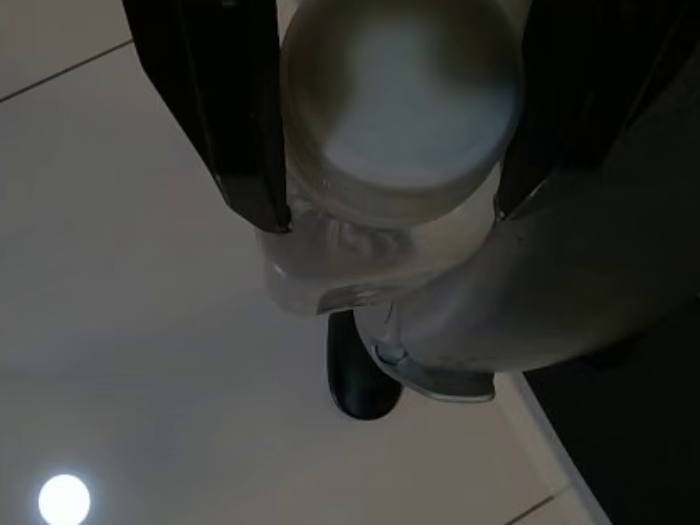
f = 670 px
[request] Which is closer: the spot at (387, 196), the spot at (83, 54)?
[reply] spot at (387, 196)
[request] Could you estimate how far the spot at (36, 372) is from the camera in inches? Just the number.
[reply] 22
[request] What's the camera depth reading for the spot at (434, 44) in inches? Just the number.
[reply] 4
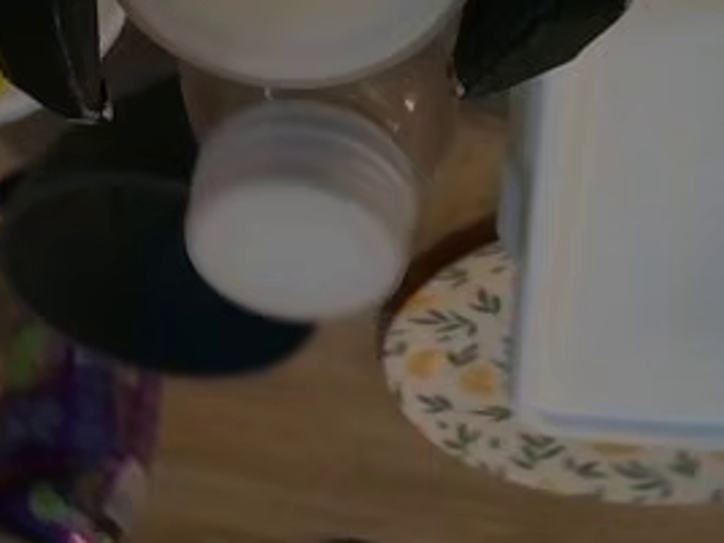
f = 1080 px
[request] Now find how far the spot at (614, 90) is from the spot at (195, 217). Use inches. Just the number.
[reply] 3
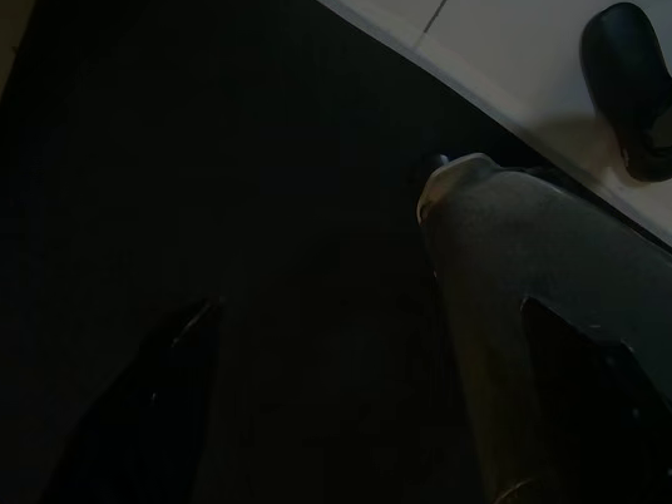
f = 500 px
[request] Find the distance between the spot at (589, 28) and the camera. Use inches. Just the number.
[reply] 21
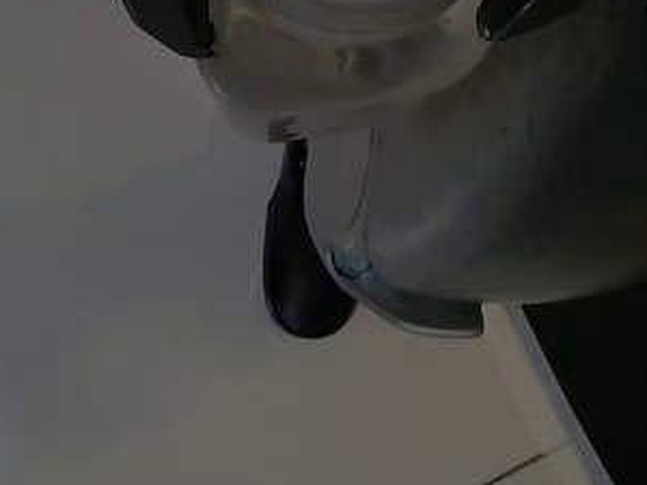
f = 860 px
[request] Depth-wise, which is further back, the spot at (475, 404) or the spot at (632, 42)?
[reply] spot at (475, 404)
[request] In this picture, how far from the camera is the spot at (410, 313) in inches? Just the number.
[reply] 11
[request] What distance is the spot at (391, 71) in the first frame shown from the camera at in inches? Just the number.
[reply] 4
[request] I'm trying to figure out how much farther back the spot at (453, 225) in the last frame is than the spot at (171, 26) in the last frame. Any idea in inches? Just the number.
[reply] 3
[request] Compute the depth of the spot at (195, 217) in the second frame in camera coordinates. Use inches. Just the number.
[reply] 6
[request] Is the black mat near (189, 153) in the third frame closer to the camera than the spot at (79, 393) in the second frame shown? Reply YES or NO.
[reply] NO
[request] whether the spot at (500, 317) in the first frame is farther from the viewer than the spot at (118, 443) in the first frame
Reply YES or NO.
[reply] NO
